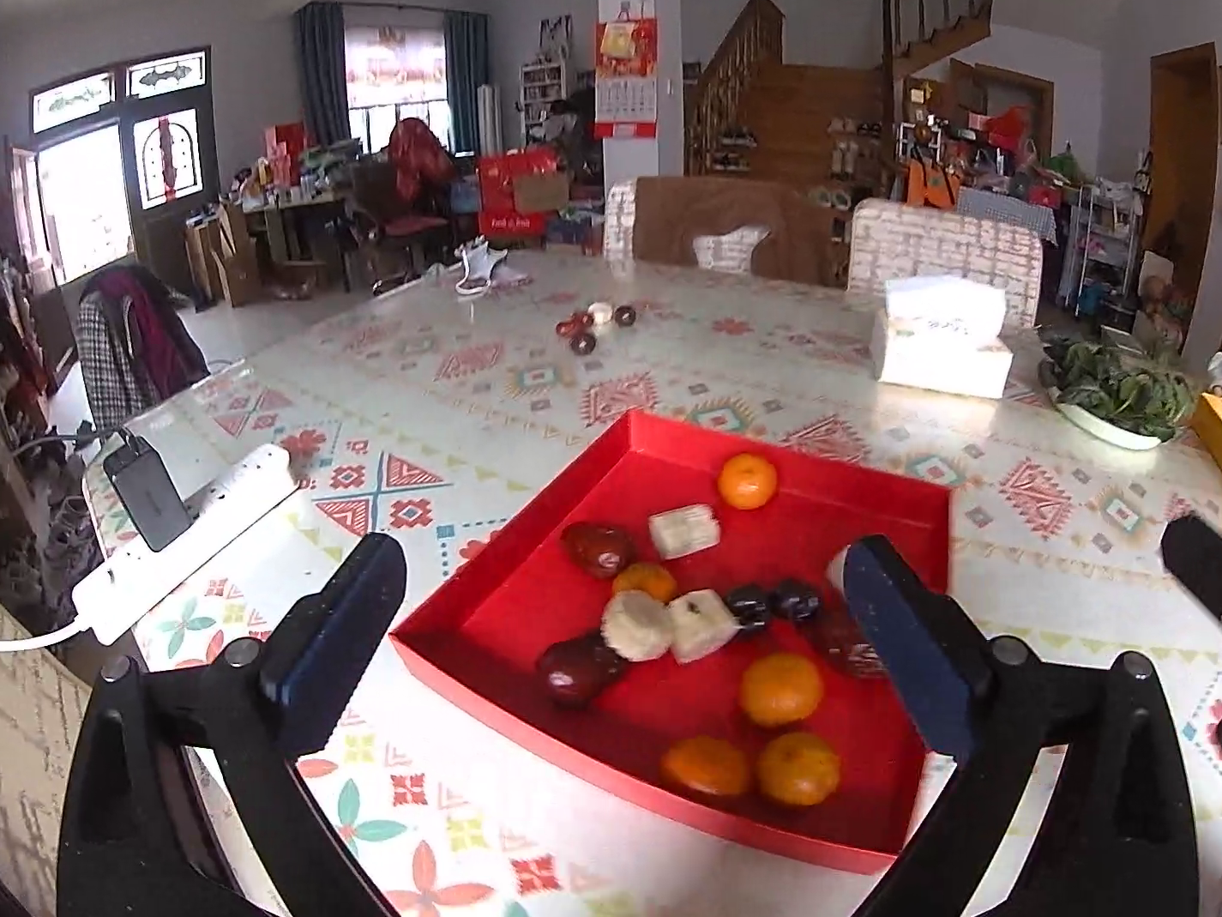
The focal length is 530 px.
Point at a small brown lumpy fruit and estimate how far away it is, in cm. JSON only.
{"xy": [601, 550], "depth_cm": 27.1}
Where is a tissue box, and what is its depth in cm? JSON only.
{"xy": [954, 364], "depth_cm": 44.6}
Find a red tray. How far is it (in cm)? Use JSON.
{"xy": [472, 643], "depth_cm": 24.0}
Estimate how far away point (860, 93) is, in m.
3.568
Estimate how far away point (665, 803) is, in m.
0.148
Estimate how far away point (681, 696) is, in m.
0.214
